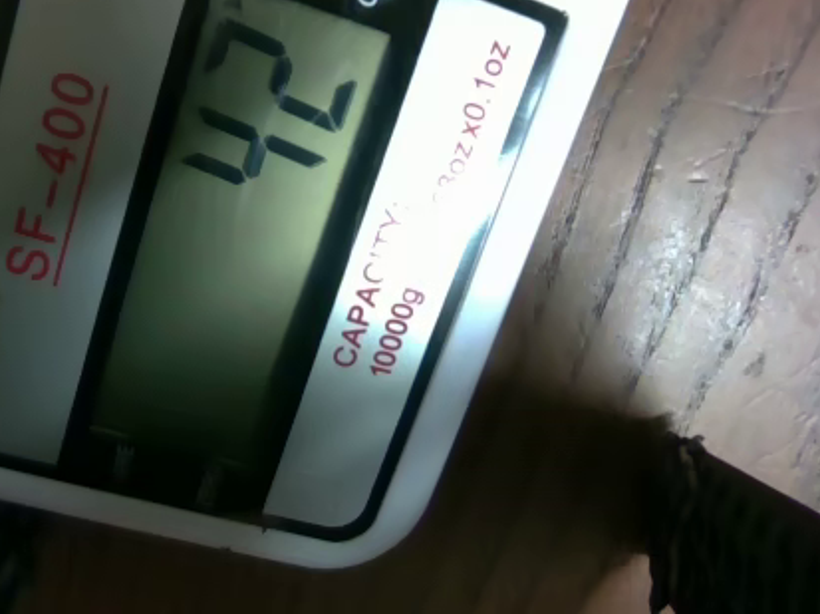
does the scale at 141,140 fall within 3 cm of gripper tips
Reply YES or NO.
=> NO
